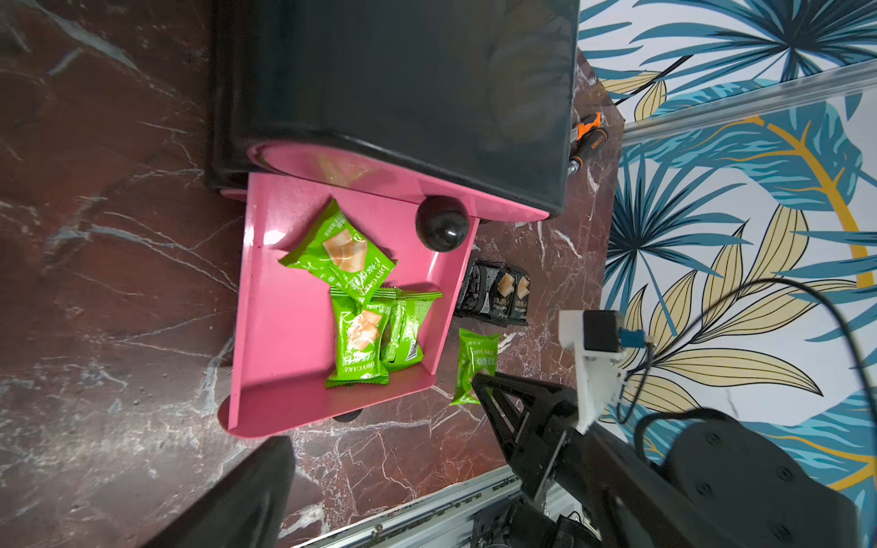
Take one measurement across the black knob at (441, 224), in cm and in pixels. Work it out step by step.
Real size ≈ 3.0 cm
Edges: (415, 224), (469, 224)
Size in pixels = 469 − 415 = 54 px
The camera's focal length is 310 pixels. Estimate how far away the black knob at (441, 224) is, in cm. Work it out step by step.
Distance from the camera = focal length × real size / size in pixels = 310 × 3.0 / 54 = 17.2 cm
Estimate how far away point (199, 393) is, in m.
0.229
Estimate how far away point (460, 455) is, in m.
0.427
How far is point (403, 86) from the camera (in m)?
0.115
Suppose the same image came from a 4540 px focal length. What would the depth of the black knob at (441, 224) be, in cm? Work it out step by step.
Distance from the camera = focal length × real size / size in pixels = 4540 × 3.0 / 54 = 252.2 cm
